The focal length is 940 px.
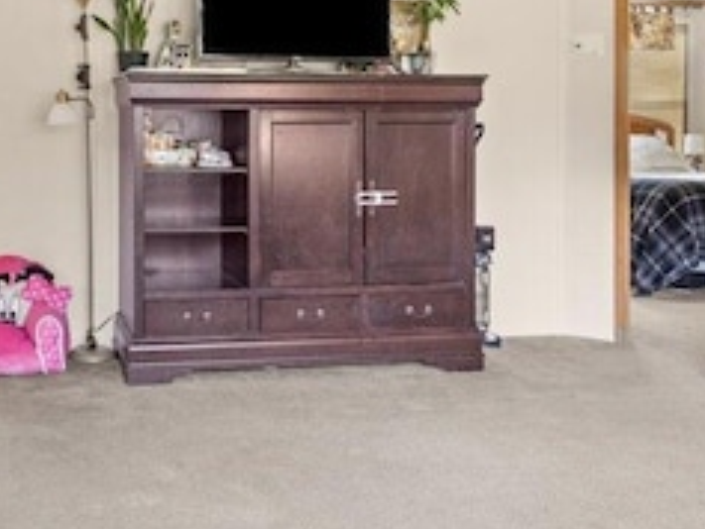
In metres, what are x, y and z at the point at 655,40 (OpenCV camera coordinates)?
(2.82, -2.19, 9.56)

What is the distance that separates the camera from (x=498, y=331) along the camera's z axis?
513 centimetres

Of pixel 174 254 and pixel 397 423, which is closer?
pixel 397 423

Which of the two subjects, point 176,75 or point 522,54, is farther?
point 522,54

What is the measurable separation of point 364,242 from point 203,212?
2.48ft

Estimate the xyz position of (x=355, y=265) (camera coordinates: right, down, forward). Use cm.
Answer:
(-1, 0, 418)

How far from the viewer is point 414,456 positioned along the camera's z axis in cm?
327

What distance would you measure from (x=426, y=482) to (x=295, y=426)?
0.61 metres

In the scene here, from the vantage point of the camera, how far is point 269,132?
13.0 ft

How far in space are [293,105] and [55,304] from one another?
1.34 metres

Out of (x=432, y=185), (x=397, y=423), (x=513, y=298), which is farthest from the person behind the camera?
(x=513, y=298)

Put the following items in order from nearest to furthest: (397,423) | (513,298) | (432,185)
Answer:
(397,423)
(432,185)
(513,298)

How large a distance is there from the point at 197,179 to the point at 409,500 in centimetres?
196

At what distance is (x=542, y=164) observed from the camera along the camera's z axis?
5.10m

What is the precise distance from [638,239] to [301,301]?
3124 millimetres

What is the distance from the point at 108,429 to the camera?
334 cm

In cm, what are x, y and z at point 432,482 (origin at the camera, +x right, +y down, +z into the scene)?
(21, 64, 305)

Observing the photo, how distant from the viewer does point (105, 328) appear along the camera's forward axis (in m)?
4.38

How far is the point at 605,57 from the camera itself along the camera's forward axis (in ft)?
16.2

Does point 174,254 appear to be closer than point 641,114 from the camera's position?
Yes

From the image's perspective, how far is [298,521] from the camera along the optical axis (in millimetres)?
2688

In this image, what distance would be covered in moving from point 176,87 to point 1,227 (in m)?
1.13

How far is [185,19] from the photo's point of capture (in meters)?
4.30
